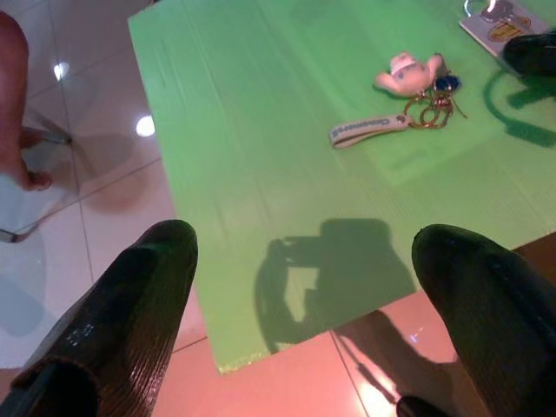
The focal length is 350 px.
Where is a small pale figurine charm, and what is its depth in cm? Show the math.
Position in the image: (410, 77)
Edges: (406, 97), (410, 54)
Size in the image = √((410 - 406)² + (97 - 54)²) = 43 px
Real size ≈ 3.6 cm
Distance from the camera = focal length · real size / size in the image = 350 · 3.6 / 43 = 29.3 cm
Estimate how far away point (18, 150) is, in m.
0.909
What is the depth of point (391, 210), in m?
0.272
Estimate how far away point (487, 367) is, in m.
0.070
